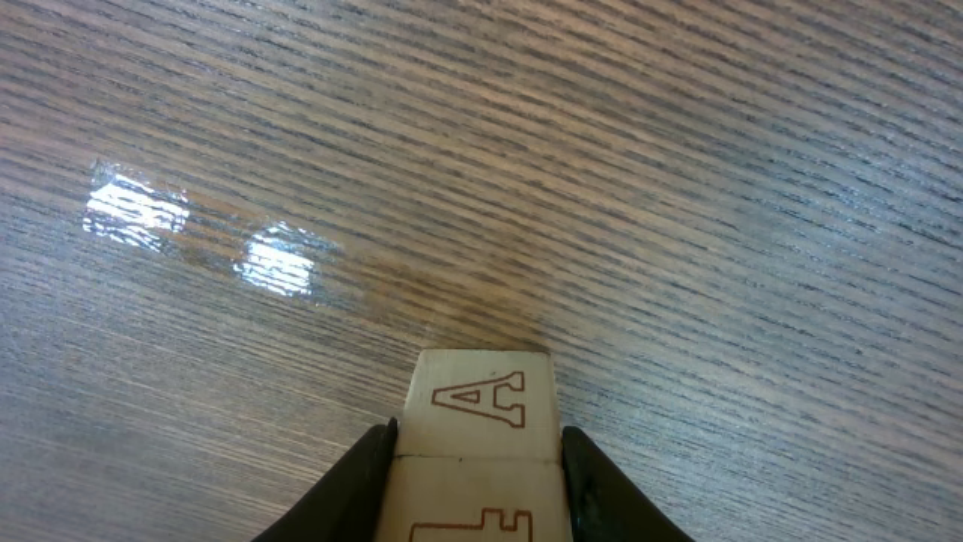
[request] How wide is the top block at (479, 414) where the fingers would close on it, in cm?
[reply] approx. 2.9cm
